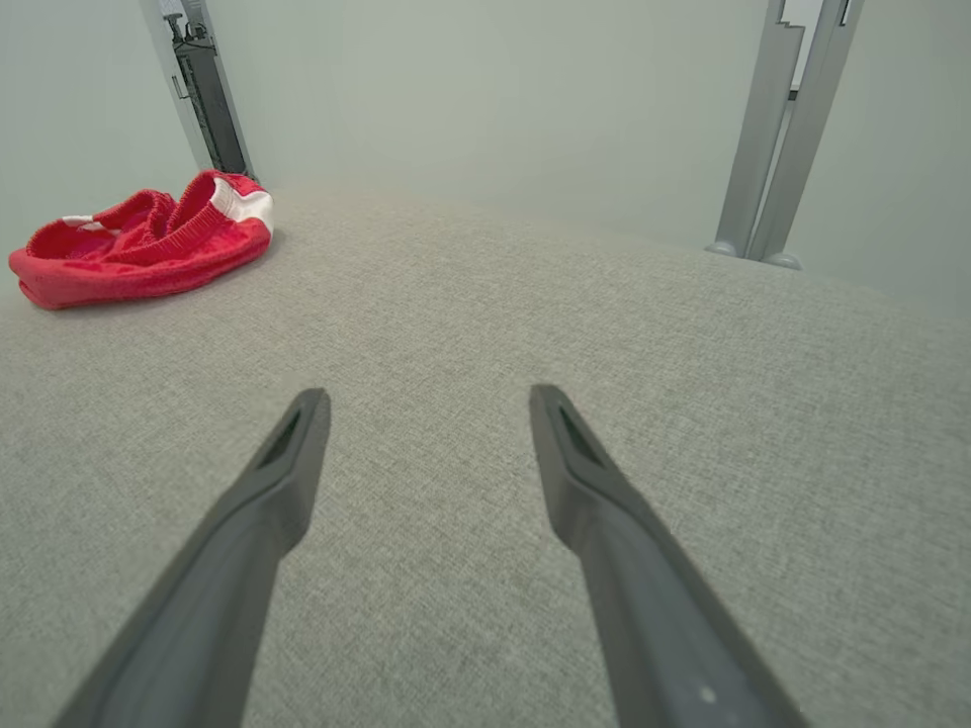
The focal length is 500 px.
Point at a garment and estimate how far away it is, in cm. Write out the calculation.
Location: (149, 249)
Edges: (19, 284), (271, 207)
Size in the image = √((271 − 19)² + (284 − 207)²) = 264 px
Physical size ≈ 19.1 cm
Depth = focal length × physical size ÷ size in the image = 500 × 19.1 ÷ 264 = 36.2 cm
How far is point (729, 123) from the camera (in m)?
0.539
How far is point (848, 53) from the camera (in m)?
0.446
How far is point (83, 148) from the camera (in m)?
0.784
